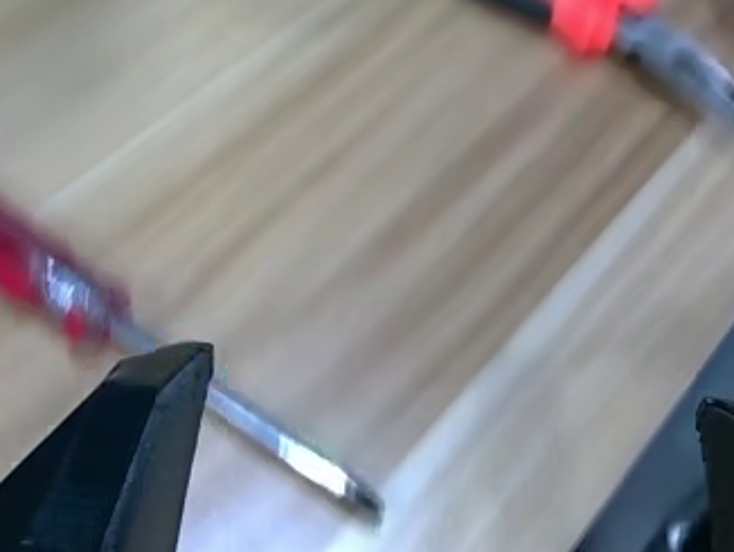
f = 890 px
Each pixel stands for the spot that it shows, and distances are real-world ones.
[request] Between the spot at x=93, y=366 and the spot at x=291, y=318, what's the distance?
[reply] 2.4in
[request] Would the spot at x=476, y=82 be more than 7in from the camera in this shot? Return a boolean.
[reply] True
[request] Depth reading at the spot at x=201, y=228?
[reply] 11.7in
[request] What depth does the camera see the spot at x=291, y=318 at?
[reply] 11.0in
